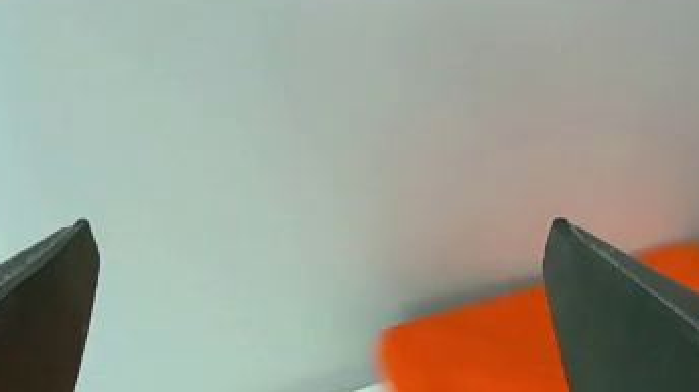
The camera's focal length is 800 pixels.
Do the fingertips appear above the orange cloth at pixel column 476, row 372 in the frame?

yep

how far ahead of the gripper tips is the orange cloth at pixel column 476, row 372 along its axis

0.127 m

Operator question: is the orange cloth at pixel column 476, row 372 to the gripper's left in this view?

nope

